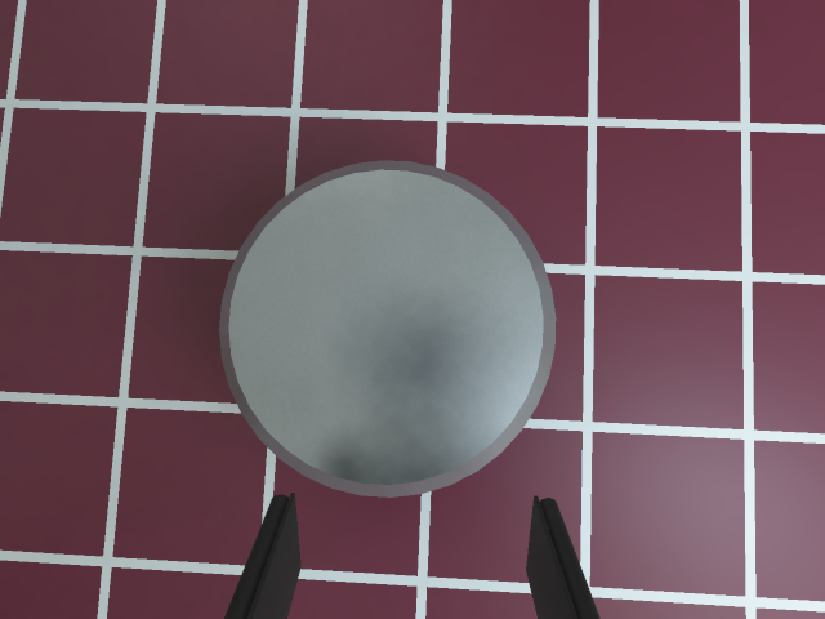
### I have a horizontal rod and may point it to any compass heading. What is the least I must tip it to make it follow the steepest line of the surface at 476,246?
0°

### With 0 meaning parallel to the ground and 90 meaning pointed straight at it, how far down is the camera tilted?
85°

